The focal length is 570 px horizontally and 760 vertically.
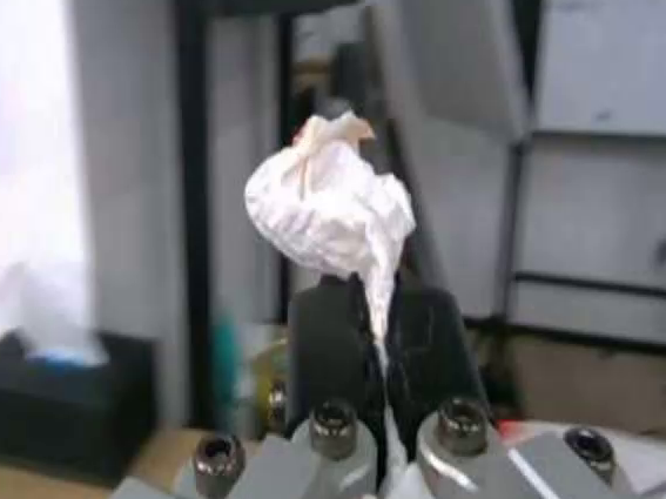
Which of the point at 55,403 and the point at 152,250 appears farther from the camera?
the point at 152,250

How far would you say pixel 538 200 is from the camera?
2.882m

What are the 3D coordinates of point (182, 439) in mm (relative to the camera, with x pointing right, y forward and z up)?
(-200, 747, -190)

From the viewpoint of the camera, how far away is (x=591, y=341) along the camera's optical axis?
2.987 metres

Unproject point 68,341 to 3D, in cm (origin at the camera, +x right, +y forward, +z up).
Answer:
(-31.3, 66.0, -8.2)

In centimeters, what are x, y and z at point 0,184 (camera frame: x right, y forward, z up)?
(-43.7, 73.5, 6.3)

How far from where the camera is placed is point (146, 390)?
70.1 centimetres

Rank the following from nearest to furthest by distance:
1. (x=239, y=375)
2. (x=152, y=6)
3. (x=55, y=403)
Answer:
(x=55, y=403) → (x=152, y=6) → (x=239, y=375)

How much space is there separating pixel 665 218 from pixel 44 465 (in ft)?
9.462

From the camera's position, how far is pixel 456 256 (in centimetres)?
301.3

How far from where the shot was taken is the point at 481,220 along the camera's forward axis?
2.943m

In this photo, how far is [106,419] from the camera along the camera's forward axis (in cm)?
61.6

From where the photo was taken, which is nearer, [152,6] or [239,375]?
[152,6]

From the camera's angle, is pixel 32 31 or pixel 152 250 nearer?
pixel 32 31

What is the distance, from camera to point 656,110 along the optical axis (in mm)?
2471

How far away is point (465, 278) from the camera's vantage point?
3.023m

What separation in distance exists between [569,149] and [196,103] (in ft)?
7.968

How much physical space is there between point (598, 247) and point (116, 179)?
266.0 centimetres

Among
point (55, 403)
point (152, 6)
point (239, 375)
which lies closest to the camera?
point (55, 403)

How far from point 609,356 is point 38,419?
2.849m

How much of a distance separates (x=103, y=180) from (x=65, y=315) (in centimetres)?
15.2

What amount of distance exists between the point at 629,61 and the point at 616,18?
14.6 centimetres

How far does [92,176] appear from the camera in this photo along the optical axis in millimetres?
714
